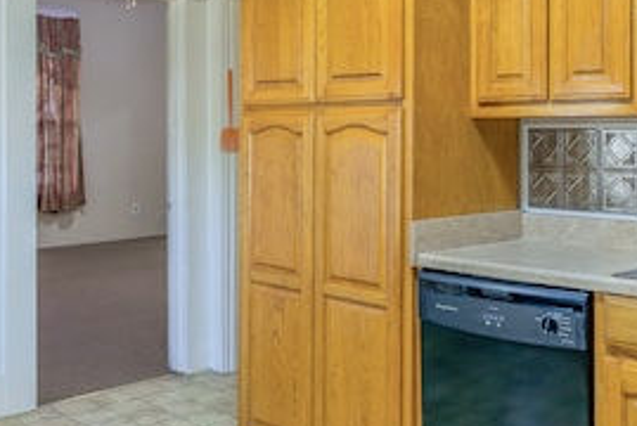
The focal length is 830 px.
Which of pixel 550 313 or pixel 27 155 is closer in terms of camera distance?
pixel 550 313

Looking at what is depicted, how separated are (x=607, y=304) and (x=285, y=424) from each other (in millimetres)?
1451

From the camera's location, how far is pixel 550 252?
2.80m

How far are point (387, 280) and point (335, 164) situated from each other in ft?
1.51

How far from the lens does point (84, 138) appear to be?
9587 mm

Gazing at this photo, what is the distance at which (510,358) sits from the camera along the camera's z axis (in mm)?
2483

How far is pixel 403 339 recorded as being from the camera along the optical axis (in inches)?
110

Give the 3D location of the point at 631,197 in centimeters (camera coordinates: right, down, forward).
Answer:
(109, -6, 285)

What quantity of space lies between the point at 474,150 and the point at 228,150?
1.90 m

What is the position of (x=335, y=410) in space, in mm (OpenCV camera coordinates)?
(63, 699, 3044)

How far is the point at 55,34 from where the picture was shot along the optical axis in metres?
9.14

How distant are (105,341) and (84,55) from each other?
5.08 metres

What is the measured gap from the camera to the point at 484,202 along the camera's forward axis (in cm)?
300

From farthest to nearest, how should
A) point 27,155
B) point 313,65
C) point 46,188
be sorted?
point 46,188 > point 27,155 > point 313,65

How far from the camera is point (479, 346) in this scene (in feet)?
8.41

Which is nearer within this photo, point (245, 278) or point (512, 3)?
point (512, 3)

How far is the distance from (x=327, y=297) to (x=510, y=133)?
0.92m

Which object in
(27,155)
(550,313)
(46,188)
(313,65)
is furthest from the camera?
(46,188)

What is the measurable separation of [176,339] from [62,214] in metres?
5.33

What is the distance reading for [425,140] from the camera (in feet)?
9.02

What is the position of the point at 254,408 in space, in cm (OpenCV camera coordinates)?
(-25, 77, 339)

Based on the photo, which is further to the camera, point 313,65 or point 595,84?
point 313,65

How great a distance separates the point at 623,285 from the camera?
2.22 m
